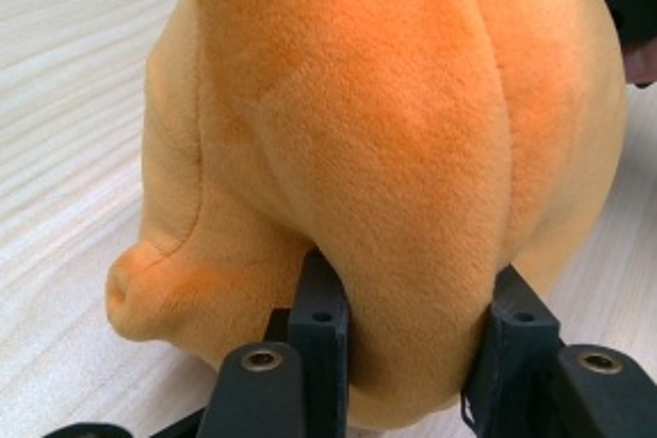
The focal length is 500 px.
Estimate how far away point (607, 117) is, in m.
0.099
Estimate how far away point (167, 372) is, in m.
0.145
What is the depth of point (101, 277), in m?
0.159
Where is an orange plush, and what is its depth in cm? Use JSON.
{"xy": [411, 215], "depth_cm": 7.6}
